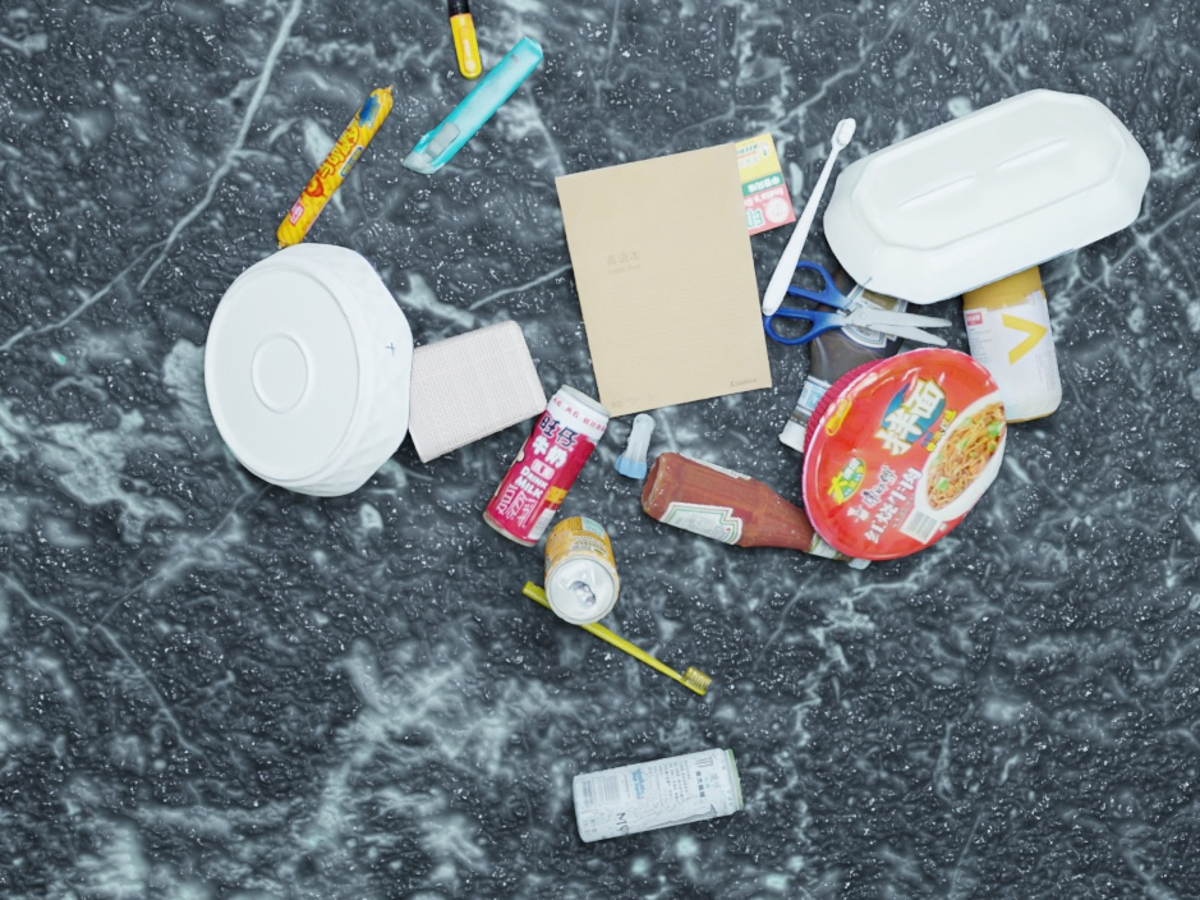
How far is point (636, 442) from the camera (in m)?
1.007
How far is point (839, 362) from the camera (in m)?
0.986
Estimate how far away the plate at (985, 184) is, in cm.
95.3
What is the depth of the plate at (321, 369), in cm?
93.3
